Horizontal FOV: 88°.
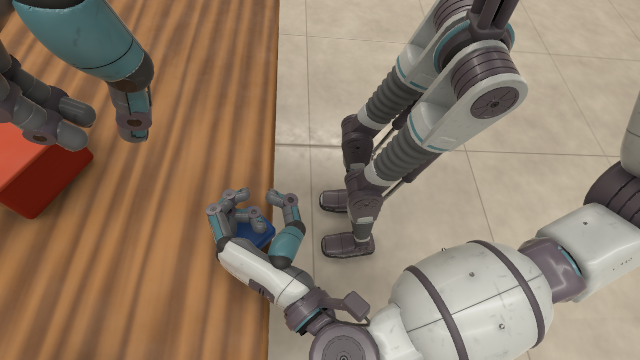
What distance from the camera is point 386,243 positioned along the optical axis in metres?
1.40

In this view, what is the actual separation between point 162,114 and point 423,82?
563mm

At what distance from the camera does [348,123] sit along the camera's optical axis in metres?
1.01

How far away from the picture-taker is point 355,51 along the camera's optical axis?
6.469 ft

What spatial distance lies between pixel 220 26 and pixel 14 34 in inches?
15.78

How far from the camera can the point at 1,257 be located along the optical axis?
463 millimetres

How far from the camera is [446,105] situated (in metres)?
0.71

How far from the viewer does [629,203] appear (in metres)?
0.41

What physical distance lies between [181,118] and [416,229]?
1.12 meters

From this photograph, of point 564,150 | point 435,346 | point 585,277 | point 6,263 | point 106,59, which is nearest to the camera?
point 106,59

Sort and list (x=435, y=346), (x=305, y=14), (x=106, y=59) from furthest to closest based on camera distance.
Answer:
1. (x=305, y=14)
2. (x=435, y=346)
3. (x=106, y=59)

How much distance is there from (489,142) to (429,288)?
159.6 centimetres

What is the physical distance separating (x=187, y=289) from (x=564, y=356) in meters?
1.45

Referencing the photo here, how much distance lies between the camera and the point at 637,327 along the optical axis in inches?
52.92

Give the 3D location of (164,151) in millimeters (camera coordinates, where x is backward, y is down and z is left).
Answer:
(-576, -49, 269)

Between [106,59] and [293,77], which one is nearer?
[106,59]

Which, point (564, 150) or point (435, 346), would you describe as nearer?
point (435, 346)

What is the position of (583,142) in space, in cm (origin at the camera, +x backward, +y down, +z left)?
(-182.1, -20.5, -144.3)

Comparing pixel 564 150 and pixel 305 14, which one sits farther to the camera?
pixel 305 14

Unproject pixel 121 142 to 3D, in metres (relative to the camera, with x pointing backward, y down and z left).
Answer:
(-0.574, -0.065, 0.343)

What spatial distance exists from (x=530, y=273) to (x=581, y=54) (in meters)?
2.56

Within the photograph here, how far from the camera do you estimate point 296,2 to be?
7.017 ft

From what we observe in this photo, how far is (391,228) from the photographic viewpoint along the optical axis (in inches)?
56.42
